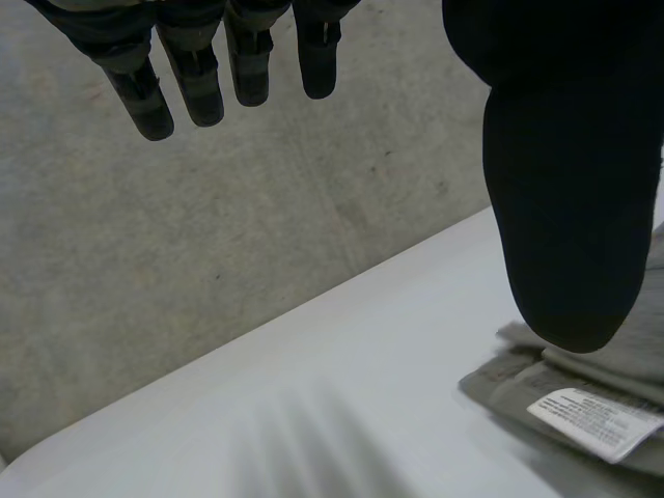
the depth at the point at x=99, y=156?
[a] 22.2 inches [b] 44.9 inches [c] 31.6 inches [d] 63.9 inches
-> [a] 22.2 inches
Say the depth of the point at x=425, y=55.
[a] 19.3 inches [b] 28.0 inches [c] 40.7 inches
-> [b] 28.0 inches
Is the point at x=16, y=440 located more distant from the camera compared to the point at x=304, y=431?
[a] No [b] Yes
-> [b] Yes
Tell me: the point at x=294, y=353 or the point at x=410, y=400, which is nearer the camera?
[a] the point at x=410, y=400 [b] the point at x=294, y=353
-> [a] the point at x=410, y=400
